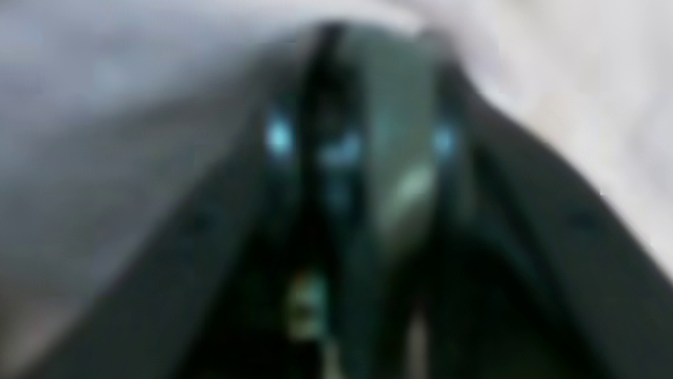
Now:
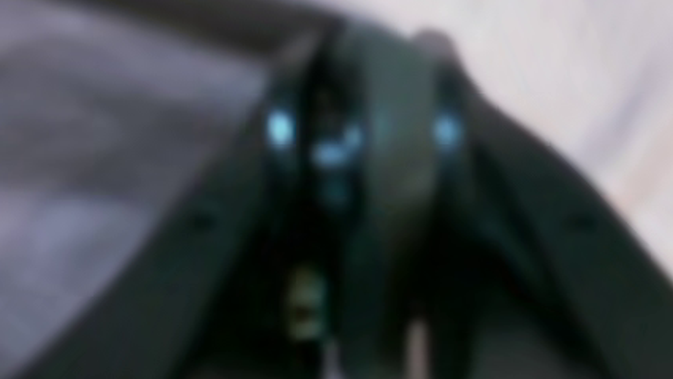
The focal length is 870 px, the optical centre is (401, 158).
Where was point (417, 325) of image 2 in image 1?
on the gripper
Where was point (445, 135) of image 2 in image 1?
on the gripper
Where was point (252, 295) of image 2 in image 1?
on the gripper
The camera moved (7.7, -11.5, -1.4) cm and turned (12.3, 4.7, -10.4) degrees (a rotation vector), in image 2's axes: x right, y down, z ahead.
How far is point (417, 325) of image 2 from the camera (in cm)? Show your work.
In image 1: it moves with the camera, so can't triangulate
Estimated depth ~ 10.3 cm
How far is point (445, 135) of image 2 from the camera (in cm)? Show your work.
In image 1: it moves with the camera, so can't triangulate
Estimated depth ~ 9.7 cm
